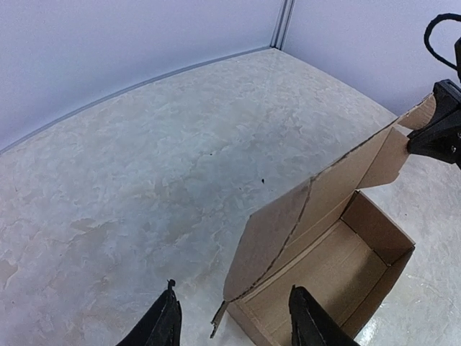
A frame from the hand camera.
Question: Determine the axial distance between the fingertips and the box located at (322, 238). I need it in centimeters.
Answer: 14.8 centimeters more.

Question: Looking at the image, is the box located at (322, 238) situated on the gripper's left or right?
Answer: The answer is right.

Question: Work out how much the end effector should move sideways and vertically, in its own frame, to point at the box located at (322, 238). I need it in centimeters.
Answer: It's 10.3 centimeters right and 9.8 centimeters down in the gripper's frame.

